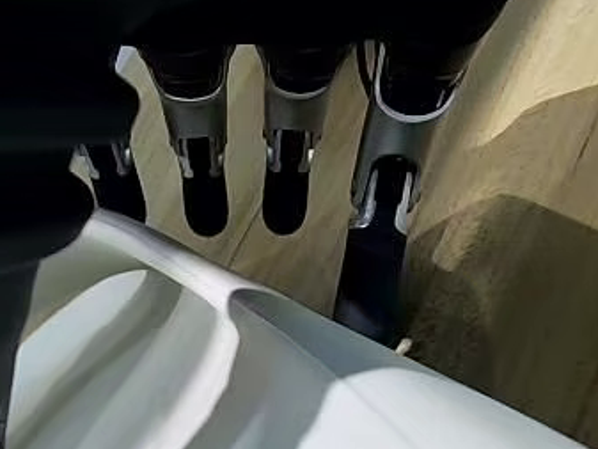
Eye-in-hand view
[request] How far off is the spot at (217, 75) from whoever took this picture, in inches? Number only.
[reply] 5.3
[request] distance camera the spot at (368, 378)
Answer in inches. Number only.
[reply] 4.1
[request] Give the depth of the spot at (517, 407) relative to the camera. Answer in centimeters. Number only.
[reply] 16.1
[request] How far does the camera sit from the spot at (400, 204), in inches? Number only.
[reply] 5.7
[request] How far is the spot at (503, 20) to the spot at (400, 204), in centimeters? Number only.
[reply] 15.6
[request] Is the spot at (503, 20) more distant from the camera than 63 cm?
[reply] no
